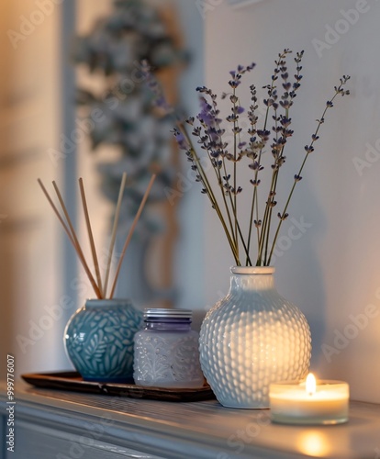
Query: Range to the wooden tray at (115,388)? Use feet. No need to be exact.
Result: 4 ft
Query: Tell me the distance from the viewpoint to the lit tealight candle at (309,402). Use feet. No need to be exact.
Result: 4 ft
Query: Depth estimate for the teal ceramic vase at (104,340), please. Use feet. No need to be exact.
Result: 4 ft
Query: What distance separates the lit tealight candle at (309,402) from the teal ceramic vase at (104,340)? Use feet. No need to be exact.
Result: 1 ft
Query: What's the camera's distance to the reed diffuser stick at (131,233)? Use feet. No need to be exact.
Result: 5 ft
